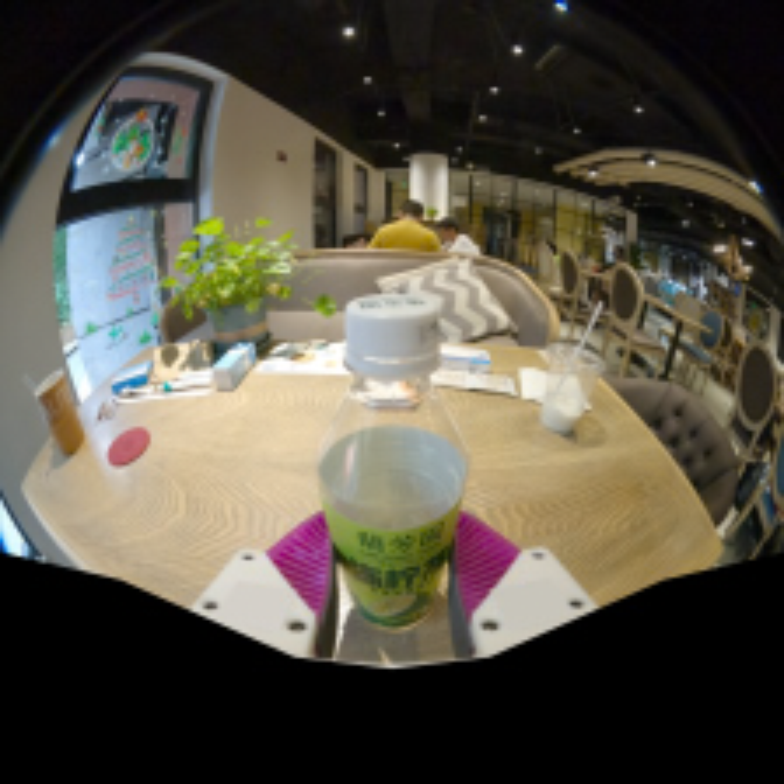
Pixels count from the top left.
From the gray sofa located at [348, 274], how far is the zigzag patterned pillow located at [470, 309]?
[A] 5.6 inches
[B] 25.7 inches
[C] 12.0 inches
[B]
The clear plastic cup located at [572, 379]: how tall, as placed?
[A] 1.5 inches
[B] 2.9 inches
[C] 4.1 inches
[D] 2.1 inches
[C]
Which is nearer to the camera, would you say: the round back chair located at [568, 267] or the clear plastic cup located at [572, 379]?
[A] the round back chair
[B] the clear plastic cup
[B]
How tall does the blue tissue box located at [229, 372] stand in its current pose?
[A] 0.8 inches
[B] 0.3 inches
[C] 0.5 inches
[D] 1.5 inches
[D]
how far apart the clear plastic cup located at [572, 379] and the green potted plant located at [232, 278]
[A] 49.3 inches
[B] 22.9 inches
[B]
